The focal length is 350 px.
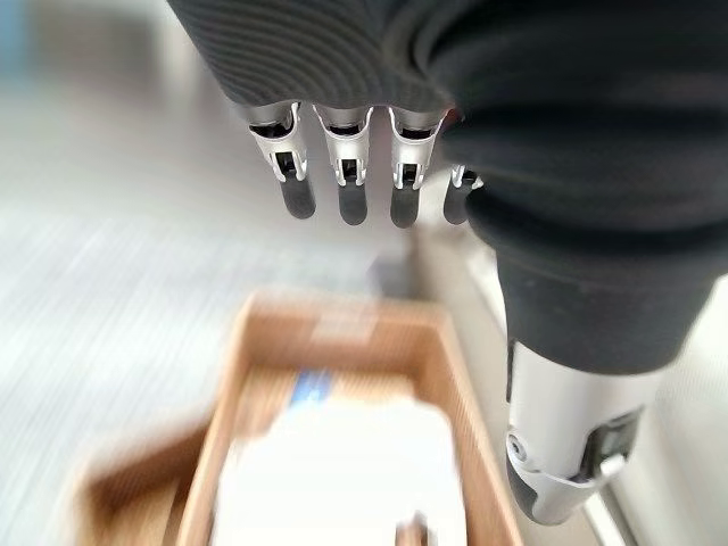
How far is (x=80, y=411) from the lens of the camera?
493 mm

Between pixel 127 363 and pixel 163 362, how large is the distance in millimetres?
49

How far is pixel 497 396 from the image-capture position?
436mm

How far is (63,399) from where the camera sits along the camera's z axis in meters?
0.50

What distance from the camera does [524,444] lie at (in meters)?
0.09

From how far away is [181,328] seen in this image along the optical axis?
622 mm

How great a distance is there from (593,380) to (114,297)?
762mm

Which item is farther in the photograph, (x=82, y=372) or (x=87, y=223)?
(x=87, y=223)

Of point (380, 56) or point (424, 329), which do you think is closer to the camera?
point (380, 56)

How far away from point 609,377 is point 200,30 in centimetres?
9.9

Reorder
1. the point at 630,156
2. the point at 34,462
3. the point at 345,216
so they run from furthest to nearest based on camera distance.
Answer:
the point at 34,462, the point at 345,216, the point at 630,156

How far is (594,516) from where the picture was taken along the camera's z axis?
306 millimetres

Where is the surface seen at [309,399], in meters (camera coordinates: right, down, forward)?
(-0.083, 0.146, 0.475)

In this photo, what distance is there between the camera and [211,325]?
639mm

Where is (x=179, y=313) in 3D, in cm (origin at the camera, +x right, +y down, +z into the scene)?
(-35.0, 3.9, 64.2)

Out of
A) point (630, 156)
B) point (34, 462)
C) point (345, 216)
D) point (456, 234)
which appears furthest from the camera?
point (456, 234)

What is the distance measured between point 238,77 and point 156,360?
609mm

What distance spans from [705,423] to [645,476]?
70mm

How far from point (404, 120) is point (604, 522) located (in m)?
0.37

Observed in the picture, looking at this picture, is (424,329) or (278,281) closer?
(424,329)

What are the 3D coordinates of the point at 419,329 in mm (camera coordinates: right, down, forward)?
(72, 56, 529)

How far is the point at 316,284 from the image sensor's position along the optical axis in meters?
0.78

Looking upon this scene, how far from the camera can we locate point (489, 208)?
0.205 ft
